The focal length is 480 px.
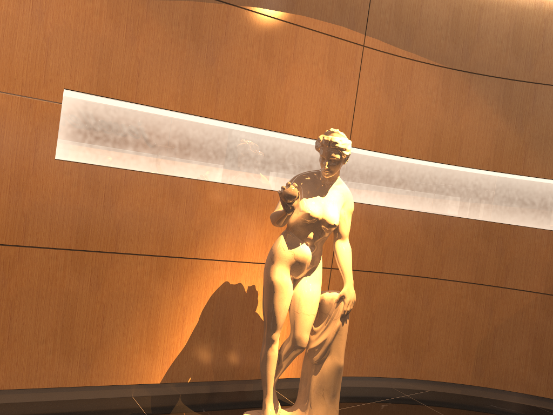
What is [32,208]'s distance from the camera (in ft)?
8.91

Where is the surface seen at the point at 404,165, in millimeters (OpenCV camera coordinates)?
(1002, -331, 3741)

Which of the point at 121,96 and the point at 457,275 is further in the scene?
the point at 457,275

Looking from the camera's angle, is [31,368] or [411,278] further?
[411,278]

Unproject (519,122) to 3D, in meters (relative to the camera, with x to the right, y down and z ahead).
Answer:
(1.96, -0.68, 3.85)

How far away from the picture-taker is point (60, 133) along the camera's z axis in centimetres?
275

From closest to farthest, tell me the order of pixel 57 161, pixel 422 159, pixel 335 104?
pixel 57 161, pixel 335 104, pixel 422 159

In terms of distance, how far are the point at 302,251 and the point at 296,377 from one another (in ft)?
4.18

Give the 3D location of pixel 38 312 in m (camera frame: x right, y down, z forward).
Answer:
(-1.38, 0.61, 2.78)

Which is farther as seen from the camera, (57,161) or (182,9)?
(182,9)

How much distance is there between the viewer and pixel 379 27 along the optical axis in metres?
3.58

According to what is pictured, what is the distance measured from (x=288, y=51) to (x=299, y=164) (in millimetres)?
782

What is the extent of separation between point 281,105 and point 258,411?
1996 millimetres

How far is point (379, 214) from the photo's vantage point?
370 centimetres

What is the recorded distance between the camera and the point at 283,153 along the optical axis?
3343 millimetres

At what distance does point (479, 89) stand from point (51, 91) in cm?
312

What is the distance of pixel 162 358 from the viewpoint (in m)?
3.11

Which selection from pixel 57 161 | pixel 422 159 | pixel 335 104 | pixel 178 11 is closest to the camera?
pixel 57 161

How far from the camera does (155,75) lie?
9.63 ft

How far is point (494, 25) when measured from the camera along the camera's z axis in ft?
12.5

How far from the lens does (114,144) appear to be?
288 centimetres

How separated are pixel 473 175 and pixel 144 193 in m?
2.56

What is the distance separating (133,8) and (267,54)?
2.91ft
